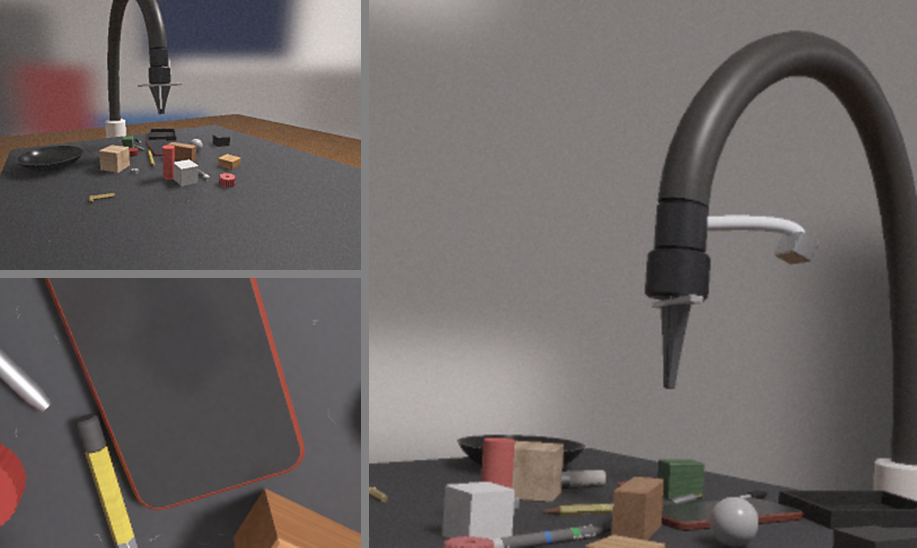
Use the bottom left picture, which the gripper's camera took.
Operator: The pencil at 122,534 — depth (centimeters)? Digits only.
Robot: 27.6
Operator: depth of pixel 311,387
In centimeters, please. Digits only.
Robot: 26.3
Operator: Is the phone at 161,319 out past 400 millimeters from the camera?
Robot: no
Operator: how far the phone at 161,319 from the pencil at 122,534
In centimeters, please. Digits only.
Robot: 9.4
